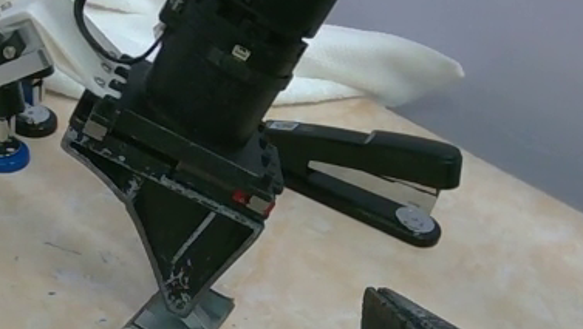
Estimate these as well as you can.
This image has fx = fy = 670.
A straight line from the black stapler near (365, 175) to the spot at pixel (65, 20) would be 0.27 m long.
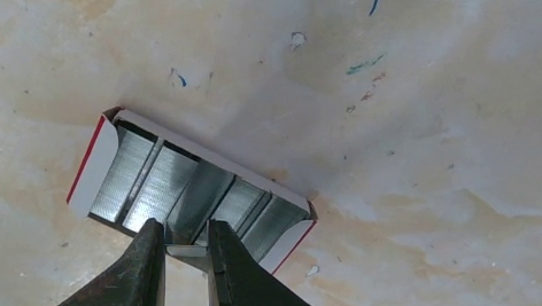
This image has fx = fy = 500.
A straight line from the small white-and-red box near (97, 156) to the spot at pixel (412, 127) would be 0.09 m long.
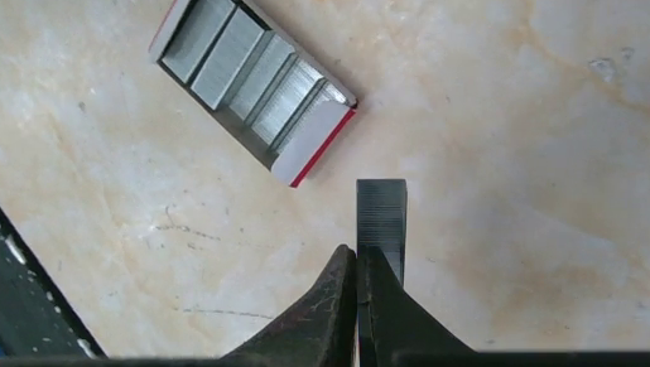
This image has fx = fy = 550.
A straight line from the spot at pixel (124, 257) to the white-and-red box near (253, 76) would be 0.12 m long.
